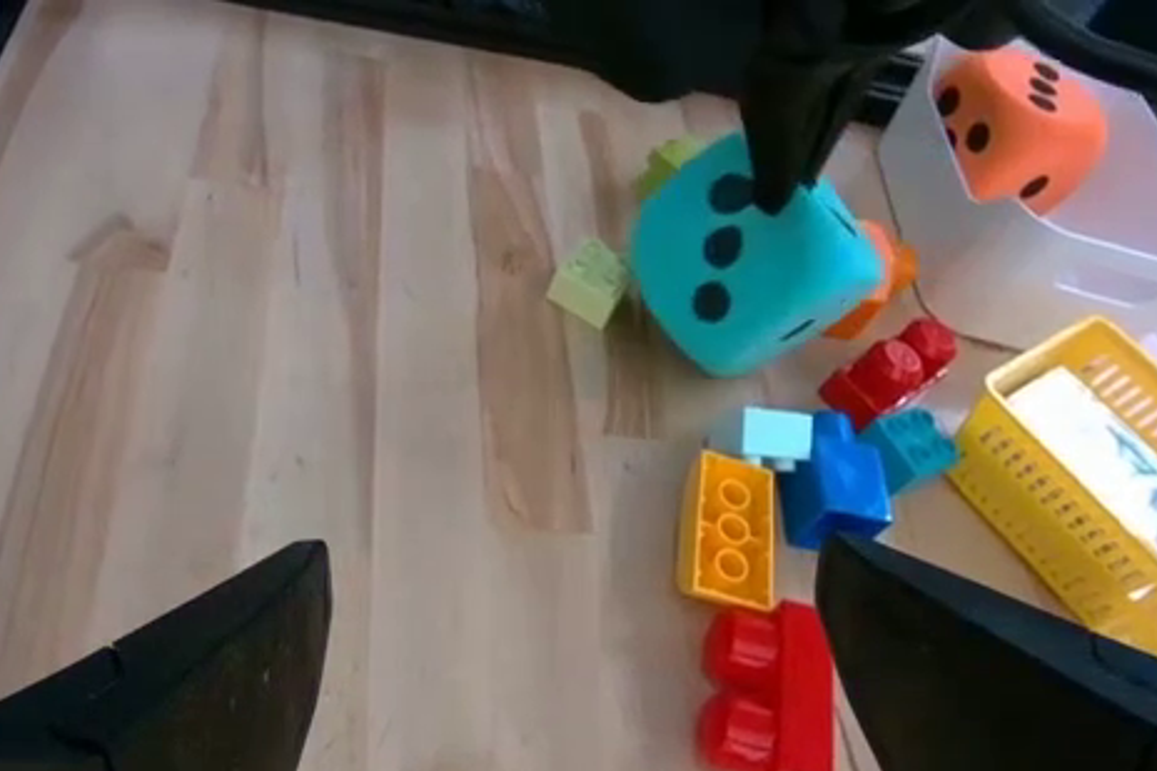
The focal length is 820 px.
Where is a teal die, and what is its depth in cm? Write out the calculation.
Position in the image: (751, 275)
Edges: (681, 167), (804, 337)
Span in the image = √((804 − 681)² + (337 − 167)²) = 210 px
Real span ≈ 8.8 cm
Depth = focal length × real span ÷ span in the image = 820 × 8.8 ÷ 210 = 34.4 cm
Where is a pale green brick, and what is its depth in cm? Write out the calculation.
Position in the image: (589, 283)
Edges: (572, 311), (612, 250)
Span in the image = √((612 − 572)² + (311 − 250)²) = 73 px
Real span ≈ 3.6 cm
Depth = focal length × real span ÷ span in the image = 820 × 3.6 ÷ 73 = 40.4 cm
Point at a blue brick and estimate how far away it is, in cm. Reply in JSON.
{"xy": [834, 487], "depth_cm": 32.6}
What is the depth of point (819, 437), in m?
0.339
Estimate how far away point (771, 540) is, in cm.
31.6
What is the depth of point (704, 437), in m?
0.366
